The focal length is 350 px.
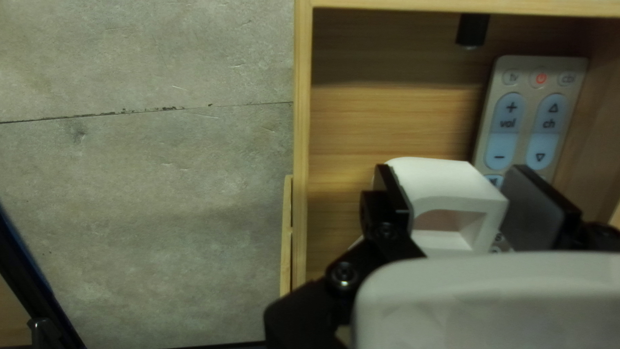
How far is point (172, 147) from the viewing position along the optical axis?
0.971ft

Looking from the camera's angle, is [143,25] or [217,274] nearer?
[143,25]

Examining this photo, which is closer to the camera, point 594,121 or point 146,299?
point 594,121

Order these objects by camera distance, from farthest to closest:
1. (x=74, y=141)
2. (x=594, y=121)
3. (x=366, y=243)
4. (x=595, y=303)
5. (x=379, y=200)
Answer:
(x=74, y=141)
(x=594, y=121)
(x=379, y=200)
(x=366, y=243)
(x=595, y=303)

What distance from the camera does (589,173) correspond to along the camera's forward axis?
17.5 cm

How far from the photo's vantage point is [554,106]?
18.0 cm

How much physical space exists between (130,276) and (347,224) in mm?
268

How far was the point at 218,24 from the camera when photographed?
0.819 ft

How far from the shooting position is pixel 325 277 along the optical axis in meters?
0.104

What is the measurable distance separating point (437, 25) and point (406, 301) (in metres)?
0.153

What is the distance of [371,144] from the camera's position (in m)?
0.206

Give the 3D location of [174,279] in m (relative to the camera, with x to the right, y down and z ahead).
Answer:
(-0.148, 0.114, 0.375)

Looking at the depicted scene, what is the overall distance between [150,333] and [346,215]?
331mm

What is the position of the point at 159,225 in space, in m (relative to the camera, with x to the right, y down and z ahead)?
(-0.147, 0.049, 0.337)

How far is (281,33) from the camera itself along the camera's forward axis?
0.255 metres

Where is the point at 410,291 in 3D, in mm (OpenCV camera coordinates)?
(21, 25, 73)

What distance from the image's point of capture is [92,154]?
0.971 feet

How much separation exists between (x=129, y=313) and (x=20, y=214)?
15.7 centimetres

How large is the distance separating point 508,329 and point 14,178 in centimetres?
38.3

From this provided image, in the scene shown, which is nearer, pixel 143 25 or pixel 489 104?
pixel 489 104

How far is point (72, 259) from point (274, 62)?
29.1 cm

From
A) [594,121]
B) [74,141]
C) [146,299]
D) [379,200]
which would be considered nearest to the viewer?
[379,200]

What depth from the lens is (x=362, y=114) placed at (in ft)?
0.647
